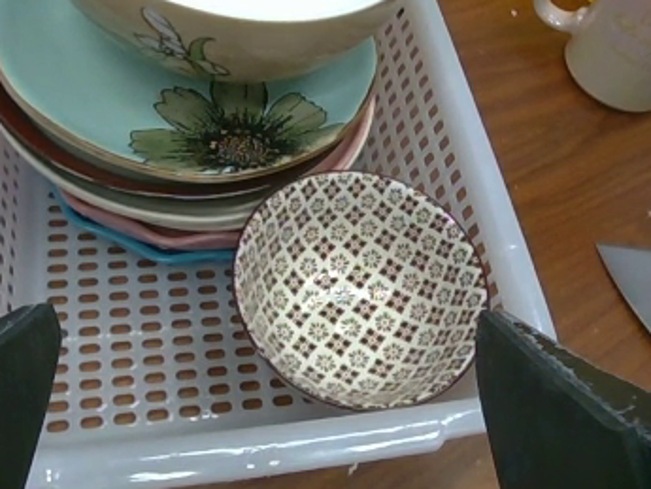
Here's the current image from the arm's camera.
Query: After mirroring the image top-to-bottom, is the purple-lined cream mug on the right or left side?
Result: right
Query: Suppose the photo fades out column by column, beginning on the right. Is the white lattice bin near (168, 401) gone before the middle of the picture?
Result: no
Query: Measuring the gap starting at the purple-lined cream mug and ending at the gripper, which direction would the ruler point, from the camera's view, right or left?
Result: left
